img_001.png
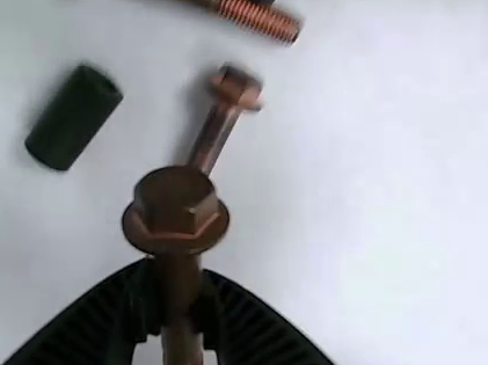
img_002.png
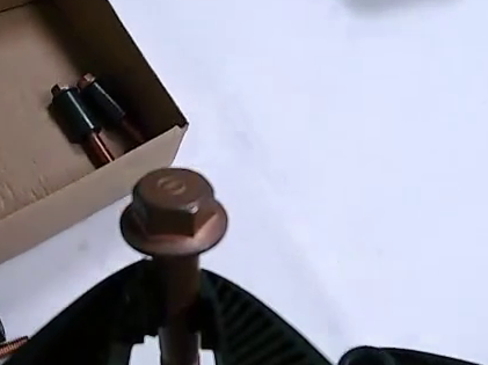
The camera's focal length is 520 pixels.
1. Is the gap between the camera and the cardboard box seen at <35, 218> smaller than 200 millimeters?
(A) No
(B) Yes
A
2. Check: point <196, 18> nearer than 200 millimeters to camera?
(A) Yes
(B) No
B
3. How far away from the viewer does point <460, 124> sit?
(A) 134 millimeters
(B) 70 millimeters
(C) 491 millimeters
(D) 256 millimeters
C
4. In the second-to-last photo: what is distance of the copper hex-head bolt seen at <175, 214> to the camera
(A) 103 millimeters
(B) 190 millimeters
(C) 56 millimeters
A
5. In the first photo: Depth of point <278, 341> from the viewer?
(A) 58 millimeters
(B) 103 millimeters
B
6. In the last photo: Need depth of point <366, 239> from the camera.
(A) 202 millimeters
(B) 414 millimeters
B
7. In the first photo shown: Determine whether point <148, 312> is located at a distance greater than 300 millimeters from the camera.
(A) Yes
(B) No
B
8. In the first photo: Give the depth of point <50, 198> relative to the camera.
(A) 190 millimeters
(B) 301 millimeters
A
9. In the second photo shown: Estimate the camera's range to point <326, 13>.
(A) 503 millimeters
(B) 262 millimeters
A
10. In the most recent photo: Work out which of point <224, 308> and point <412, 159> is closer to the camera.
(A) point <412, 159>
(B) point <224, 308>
B
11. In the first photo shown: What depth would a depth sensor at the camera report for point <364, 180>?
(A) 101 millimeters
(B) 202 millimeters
B
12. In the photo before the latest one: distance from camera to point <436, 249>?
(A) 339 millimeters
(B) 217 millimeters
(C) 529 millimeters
B
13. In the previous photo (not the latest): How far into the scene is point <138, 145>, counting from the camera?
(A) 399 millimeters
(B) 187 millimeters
B
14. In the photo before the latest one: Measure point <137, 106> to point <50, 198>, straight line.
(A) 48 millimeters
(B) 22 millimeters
A
